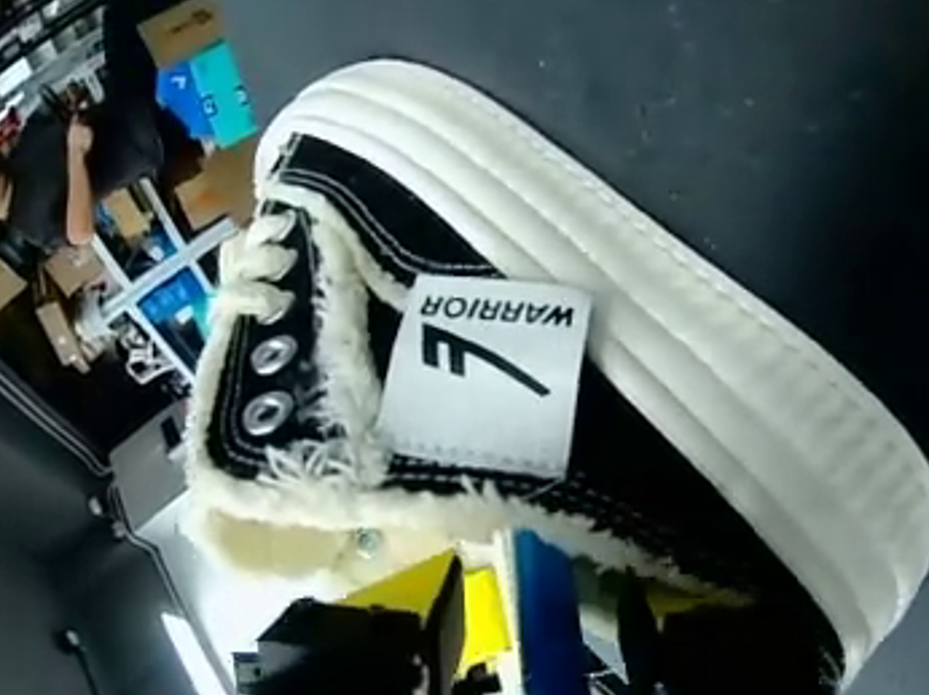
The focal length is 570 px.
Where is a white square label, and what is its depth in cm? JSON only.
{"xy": [481, 390], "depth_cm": 10.2}
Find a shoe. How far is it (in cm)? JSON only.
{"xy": [739, 465], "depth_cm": 9.0}
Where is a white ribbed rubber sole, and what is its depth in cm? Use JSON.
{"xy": [804, 452], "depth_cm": 8.8}
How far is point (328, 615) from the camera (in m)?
0.075
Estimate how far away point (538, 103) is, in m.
0.125
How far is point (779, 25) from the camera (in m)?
0.067
